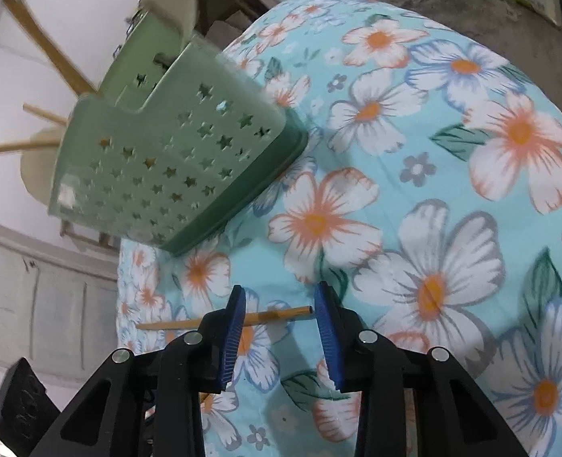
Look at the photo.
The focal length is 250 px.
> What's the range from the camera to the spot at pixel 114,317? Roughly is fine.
around 56 inches
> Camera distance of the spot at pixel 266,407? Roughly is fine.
around 5 inches
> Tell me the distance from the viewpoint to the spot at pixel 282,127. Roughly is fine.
around 6 inches
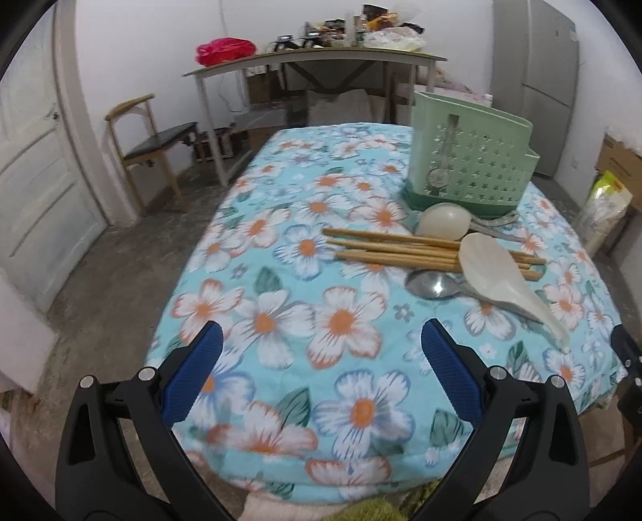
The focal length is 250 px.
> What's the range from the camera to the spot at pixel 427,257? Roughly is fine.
around 9 inches
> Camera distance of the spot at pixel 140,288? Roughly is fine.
around 33 inches
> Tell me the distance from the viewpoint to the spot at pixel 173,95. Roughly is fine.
around 49 inches
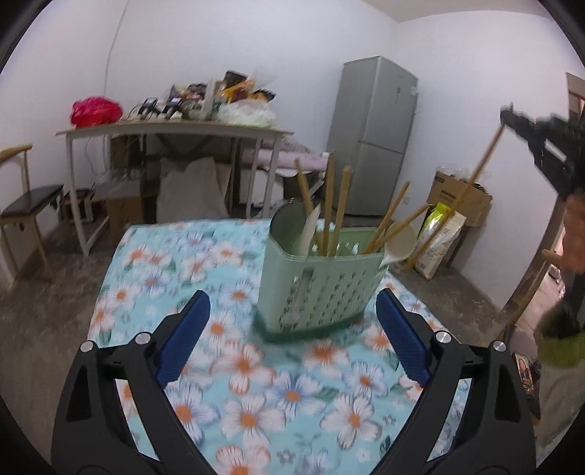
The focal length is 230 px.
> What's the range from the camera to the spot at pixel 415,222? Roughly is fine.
around 82 inches
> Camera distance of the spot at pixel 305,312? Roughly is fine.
around 10 inches
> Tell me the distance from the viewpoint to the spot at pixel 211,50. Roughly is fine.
around 59 inches
